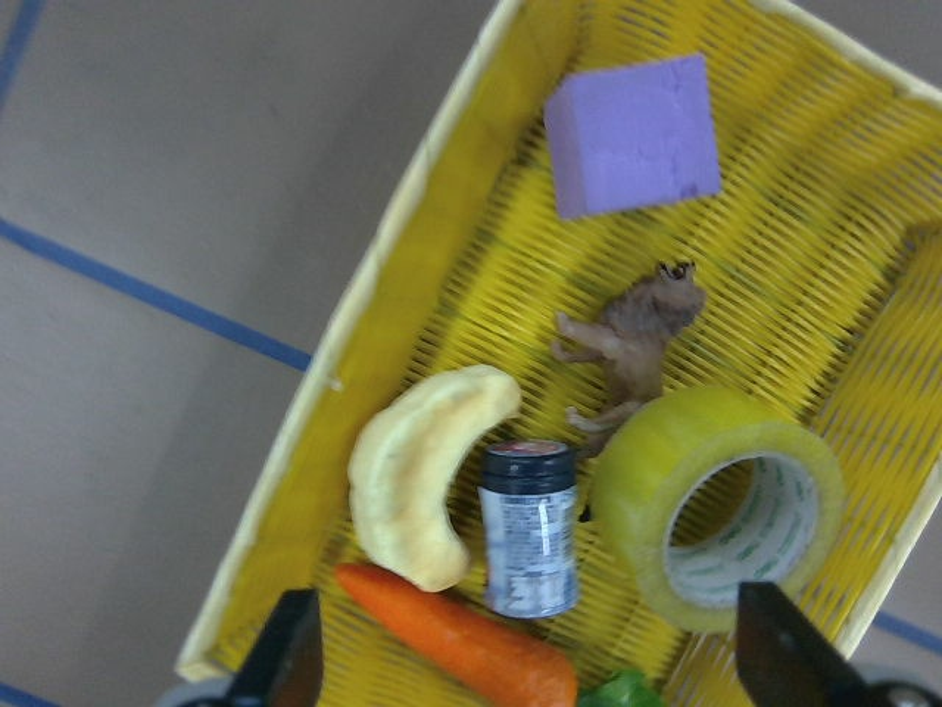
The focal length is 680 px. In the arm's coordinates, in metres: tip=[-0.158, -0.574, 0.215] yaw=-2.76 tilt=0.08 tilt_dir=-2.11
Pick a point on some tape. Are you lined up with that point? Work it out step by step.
Tape: pixel (717, 494)
Spot straight below the gripper: (477, 450)
Gap right in the picture: about 0.137 m
Gap up in the picture: about -0.035 m
Picture right, in the arm's axes = (cos(yaw), sin(yaw)) = (cos(-2.76), sin(-2.76)) = (-0.928, -0.372)
Picture up, in the arm's axes = (-sin(yaw), cos(yaw)) = (0.372, -0.928)
Move = gap right * picture right + gap up * picture up = 0.137 * (-0.928, -0.372) + (-0.035) * (0.372, -0.928) = (-0.140, -0.018) m
Goal = tip + move = (-0.158, -0.574) + (-0.140, -0.018) = (-0.298, -0.592) m
Length of the move = sqrt((-0.140)^2 + (-0.018)^2) = 0.141 m
Lined up (within 0.02 m)? 0.141 >= 0.02, so no
